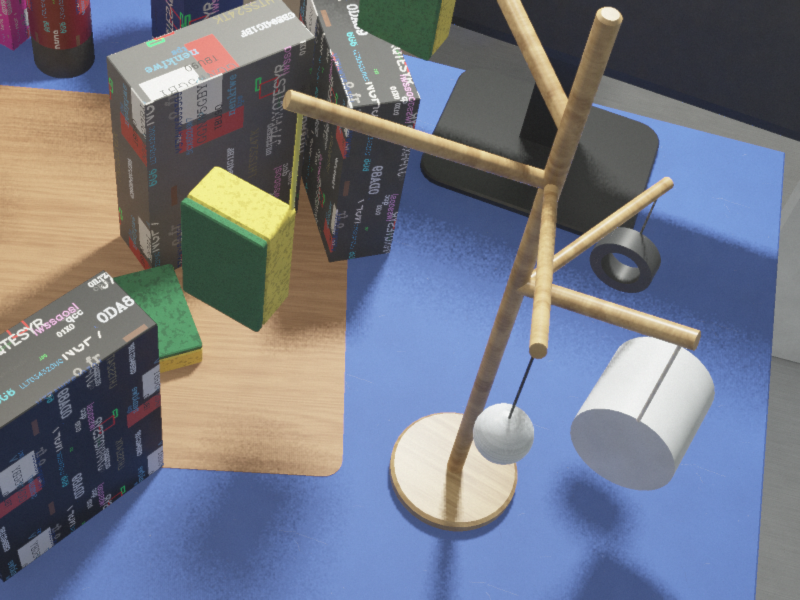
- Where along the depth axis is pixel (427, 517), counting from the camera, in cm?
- 105.1 cm
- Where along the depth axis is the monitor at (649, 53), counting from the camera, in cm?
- 116.3 cm
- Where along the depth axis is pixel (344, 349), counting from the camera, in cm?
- 114.8 cm
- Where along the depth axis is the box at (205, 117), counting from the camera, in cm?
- 103.6 cm
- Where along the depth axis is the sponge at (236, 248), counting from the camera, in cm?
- 77.4 cm
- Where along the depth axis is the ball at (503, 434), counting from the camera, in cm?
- 66.5 cm
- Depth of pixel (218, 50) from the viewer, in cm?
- 102.3 cm
